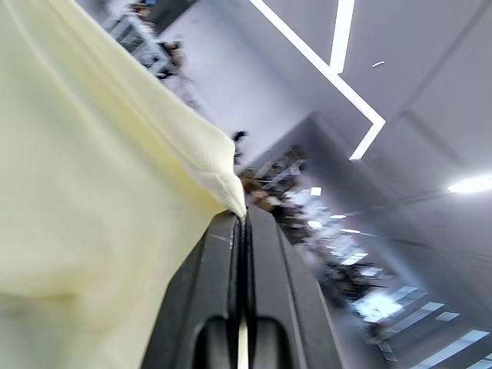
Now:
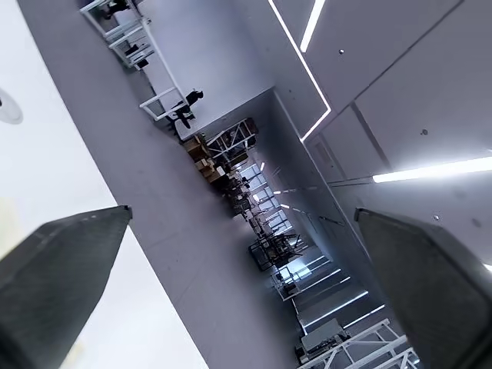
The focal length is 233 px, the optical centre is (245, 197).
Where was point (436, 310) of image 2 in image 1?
on the gripper
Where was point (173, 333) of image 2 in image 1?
out of view
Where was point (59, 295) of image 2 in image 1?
on the gripper
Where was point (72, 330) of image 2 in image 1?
on the gripper
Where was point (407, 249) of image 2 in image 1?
on the gripper
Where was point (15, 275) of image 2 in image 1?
on the gripper
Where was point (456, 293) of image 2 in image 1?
on the gripper
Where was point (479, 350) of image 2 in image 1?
on the gripper
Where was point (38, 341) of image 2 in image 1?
on the gripper
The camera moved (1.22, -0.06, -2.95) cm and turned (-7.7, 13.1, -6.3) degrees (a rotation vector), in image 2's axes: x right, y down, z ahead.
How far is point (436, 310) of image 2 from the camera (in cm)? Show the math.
In image 1: it moves with the camera, so can't triangulate
Depth ≈ 5.7 cm
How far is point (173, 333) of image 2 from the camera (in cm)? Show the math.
In image 1: out of view, so can't triangulate
Depth ≈ 38.8 cm
